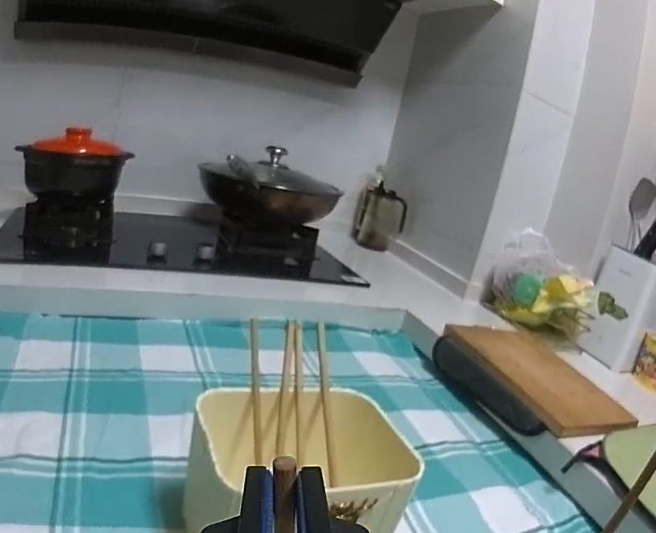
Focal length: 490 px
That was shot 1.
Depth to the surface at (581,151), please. That's 104.8 cm.
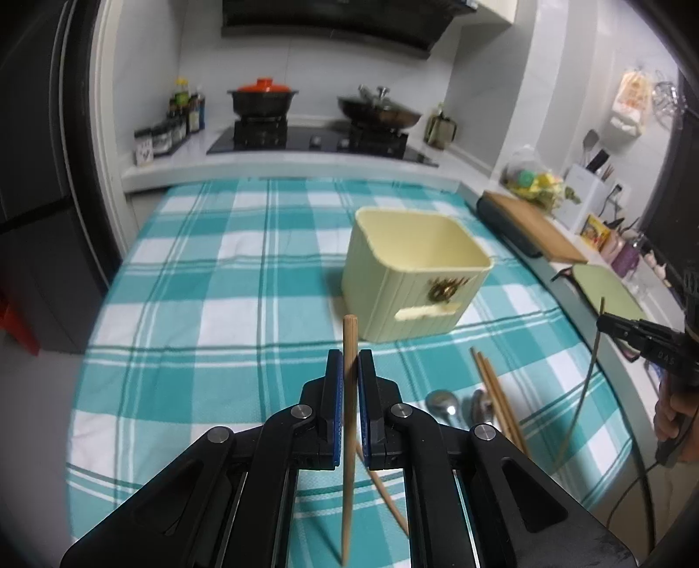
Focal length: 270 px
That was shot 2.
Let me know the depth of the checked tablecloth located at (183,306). Estimated at 32.3 cm.
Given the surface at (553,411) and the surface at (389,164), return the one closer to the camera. The nearer one is the surface at (553,411).
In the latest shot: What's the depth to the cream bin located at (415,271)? Maybe 25.7 cm.
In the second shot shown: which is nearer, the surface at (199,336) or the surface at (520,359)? The surface at (199,336) sits closer.
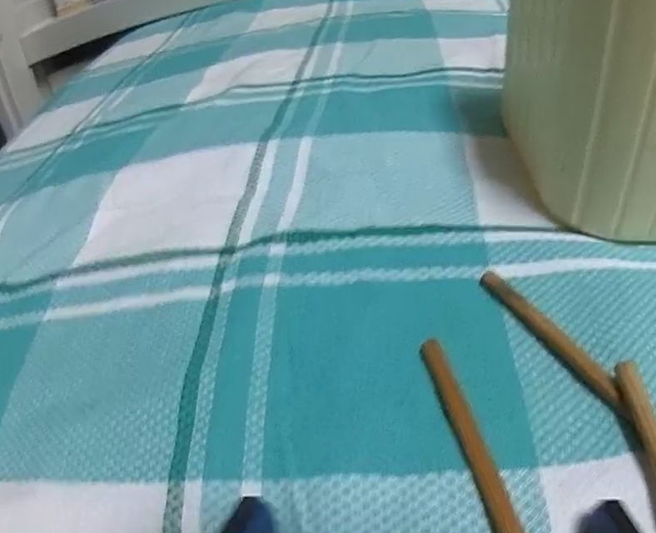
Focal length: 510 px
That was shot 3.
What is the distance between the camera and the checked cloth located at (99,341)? 17.0 cm or so.
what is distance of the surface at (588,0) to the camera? Depth: 13.0 cm.
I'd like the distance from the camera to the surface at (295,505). Looks like 11.4 cm.
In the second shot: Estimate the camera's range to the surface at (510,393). Roughly 30.4 cm.
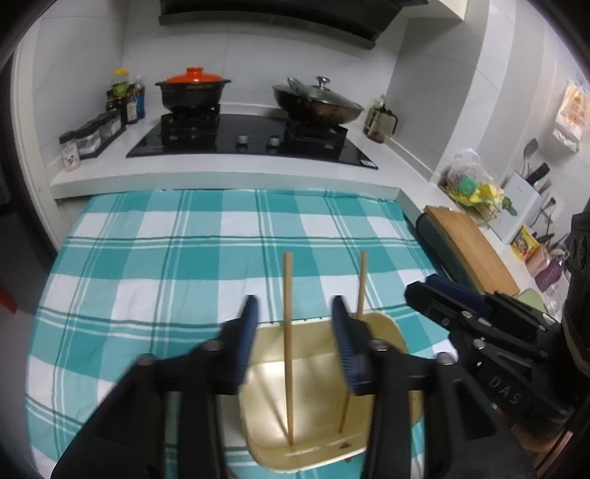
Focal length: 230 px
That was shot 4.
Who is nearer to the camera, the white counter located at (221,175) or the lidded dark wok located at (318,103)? The nearer one is the white counter.
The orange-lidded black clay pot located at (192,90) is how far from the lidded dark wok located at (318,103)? About 36.6 cm apart.
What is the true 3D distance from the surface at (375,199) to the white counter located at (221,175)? That's roughly 42.3 cm.
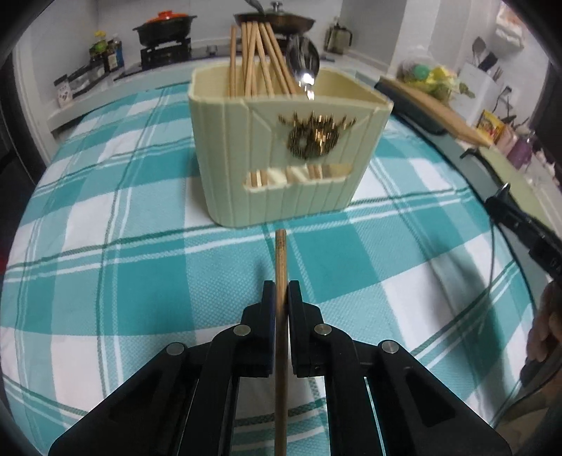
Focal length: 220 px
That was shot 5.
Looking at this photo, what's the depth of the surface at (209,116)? Close to 11.0 cm.
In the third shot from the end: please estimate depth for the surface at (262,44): I'd say 41.0 cm.
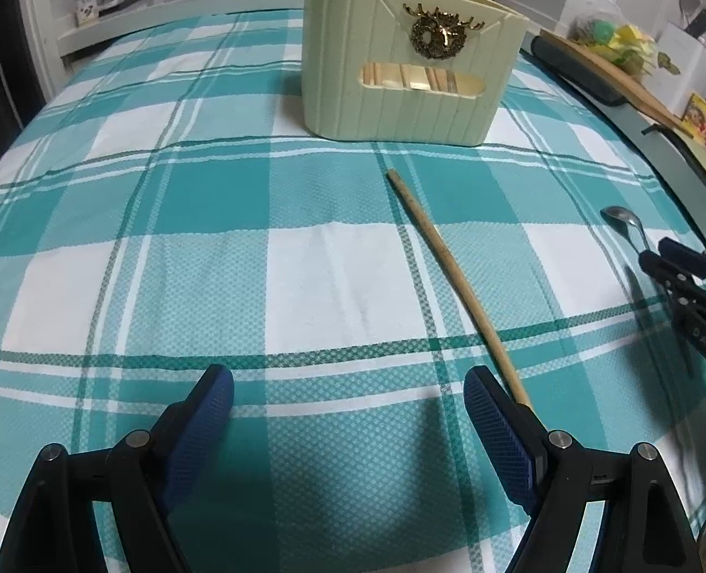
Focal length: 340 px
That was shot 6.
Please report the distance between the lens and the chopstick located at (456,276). Somewhere near 17.8 cm.
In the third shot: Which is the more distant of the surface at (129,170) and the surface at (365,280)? The surface at (129,170) sits farther back.
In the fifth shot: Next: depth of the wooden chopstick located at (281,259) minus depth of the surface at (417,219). Around -9.6 cm, I think.
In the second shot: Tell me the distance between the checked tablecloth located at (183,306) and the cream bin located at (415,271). Straight line: 30.2 cm.
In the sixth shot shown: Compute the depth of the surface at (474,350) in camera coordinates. It's 15.6 cm away.
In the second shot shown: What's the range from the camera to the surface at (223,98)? 84.7 cm or so.
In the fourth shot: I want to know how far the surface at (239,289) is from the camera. The depth is 34.0 cm.
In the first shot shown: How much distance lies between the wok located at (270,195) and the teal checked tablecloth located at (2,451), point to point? Roughly 67.9 cm.
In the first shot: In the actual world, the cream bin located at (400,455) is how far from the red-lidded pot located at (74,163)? Looks like 77.3 cm.
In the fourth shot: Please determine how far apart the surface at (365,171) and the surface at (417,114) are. 45.4 cm or so.
